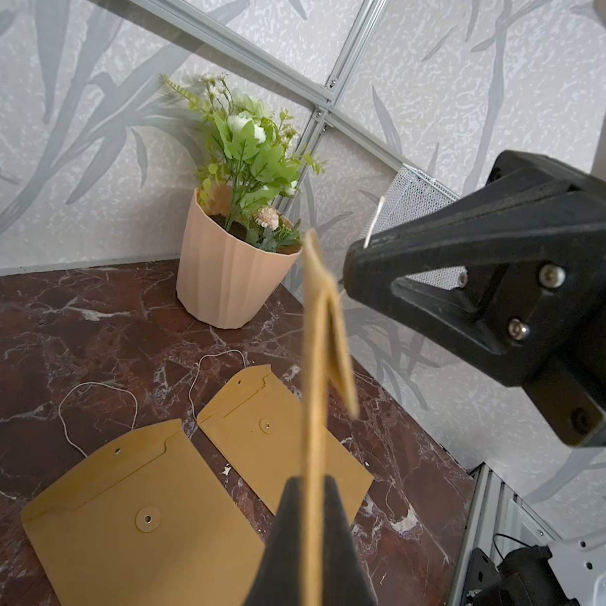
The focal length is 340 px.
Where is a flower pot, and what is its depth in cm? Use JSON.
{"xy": [228, 279], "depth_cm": 54.4}
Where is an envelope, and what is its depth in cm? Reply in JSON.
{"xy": [140, 533], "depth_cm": 34.5}
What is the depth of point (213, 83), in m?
0.539
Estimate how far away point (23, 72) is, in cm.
40.0
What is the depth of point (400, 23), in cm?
68.7
